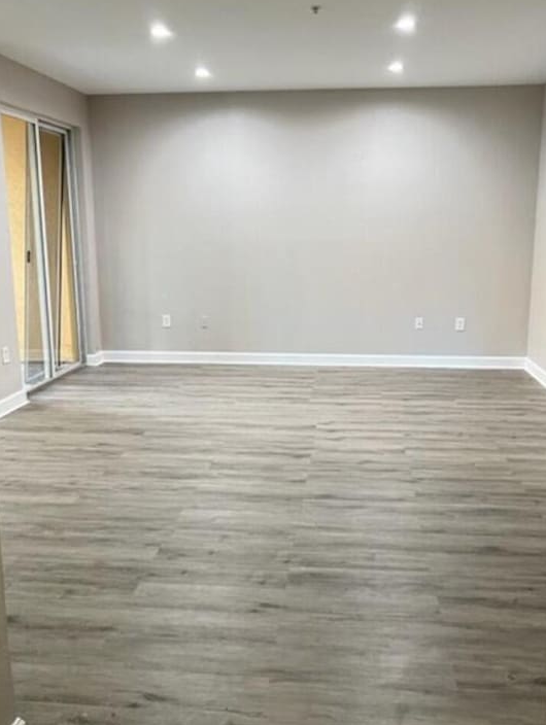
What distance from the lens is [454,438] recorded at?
419 centimetres

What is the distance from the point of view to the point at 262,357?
6408 millimetres

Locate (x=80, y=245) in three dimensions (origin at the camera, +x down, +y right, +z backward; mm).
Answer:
(-1151, -1885, -6156)

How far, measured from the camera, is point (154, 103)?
6024 millimetres

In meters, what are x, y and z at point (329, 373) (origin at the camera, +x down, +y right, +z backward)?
(0.10, 0.54, -6.03)

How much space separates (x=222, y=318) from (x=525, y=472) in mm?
3574

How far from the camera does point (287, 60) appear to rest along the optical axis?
4671 millimetres

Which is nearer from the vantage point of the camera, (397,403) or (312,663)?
(312,663)

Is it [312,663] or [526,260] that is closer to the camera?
[312,663]

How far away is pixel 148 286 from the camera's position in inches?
252

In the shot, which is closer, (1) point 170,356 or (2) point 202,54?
(2) point 202,54

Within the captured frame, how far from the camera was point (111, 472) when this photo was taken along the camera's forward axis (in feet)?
12.2

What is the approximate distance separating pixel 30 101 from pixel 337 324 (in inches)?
132

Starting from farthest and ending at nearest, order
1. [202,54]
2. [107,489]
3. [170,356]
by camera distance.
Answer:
[170,356] > [202,54] > [107,489]

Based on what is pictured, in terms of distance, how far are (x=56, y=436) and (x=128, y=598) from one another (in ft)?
7.12

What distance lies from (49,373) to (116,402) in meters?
1.09

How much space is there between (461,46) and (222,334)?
11.2ft

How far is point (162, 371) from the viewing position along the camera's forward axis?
20.3 ft

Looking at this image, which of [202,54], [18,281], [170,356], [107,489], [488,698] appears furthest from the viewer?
[170,356]

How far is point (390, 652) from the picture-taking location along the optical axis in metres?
2.12

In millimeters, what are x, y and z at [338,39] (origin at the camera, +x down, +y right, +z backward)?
(-2181, 441, -4128)

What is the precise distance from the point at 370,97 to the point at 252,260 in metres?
1.90

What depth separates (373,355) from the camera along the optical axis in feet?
20.6
